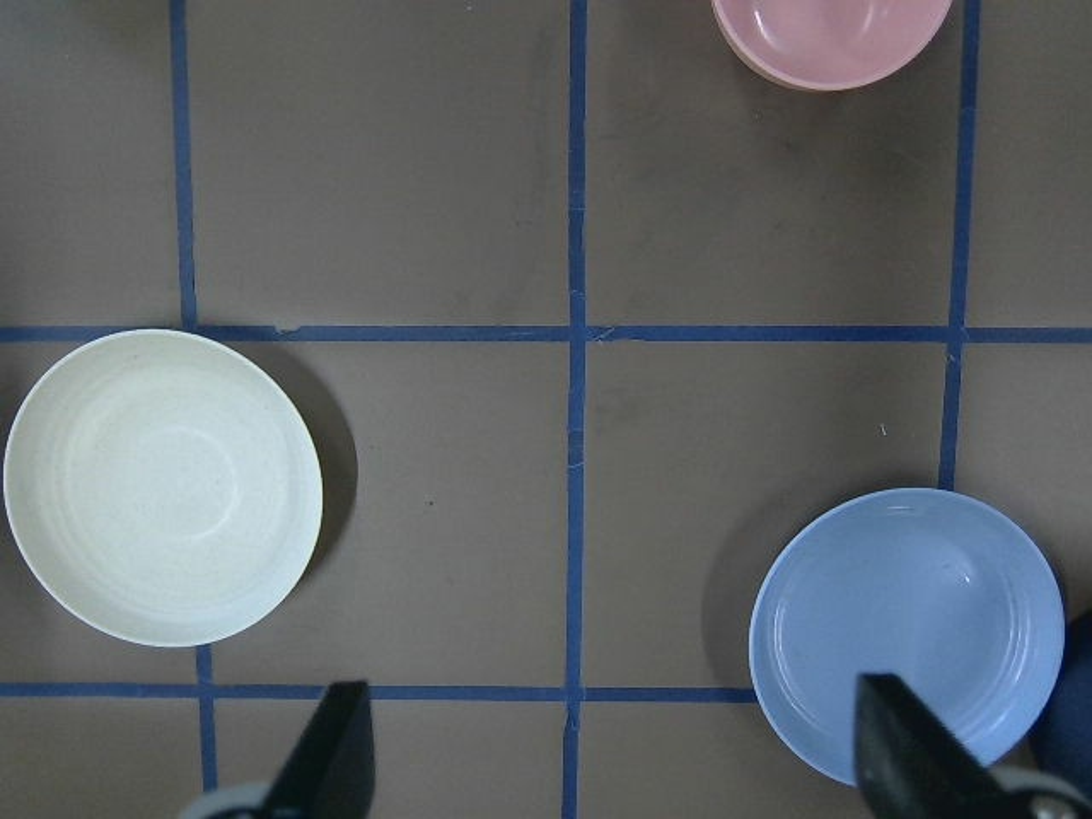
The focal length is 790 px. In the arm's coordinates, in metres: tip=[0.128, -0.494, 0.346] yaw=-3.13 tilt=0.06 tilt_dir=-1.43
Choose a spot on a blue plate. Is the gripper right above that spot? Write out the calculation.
Blue plate: at (918, 584)
Going straight down, the gripper lands at: (574, 469)
Gap right in the picture: about 0.221 m
Gap up in the picture: about -0.081 m
Picture right, in the arm's axes = (cos(yaw), sin(yaw)) = (cos(-3.13), sin(-3.13)) = (-1.000, -0.012)
Picture up, in the arm's axes = (-sin(yaw), cos(yaw)) = (0.012, -1.000)
Move = gap right * picture right + gap up * picture up = 0.221 * (-1.000, -0.012) + (-0.081) * (0.012, -1.000) = (-0.222, 0.078) m
Goal = tip + move = (0.128, -0.494) + (-0.222, 0.078) = (-0.094, -0.416) m
Distance to move = sqrt((-0.222)^2 + 0.078^2) = 0.235 m
Lined up (within 0.02 m)? 0.235 >= 0.02, so no
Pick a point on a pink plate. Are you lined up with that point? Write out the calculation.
Pink plate: at (806, 43)
Going straight down, the gripper lands at: (574, 469)
Gap right in the picture: about 0.145 m
Gap up in the picture: about 0.256 m
Picture right, in the arm's axes = (cos(yaw), sin(yaw)) = (cos(-3.13), sin(-3.13)) = (-1.000, -0.012)
Picture up, in the arm's axes = (-sin(yaw), cos(yaw)) = (0.012, -1.000)
Move = gap right * picture right + gap up * picture up = 0.145 * (-1.000, -0.012) + 0.256 * (0.012, -1.000) = (-0.142, -0.258) m
Goal = tip + move = (0.128, -0.494) + (-0.142, -0.258) = (-0.014, -0.752) m
Distance to move = sqrt((-0.142)^2 + (-0.258)^2) = 0.294 m
Lined up (within 0.02 m)? 0.294 >= 0.02, so no
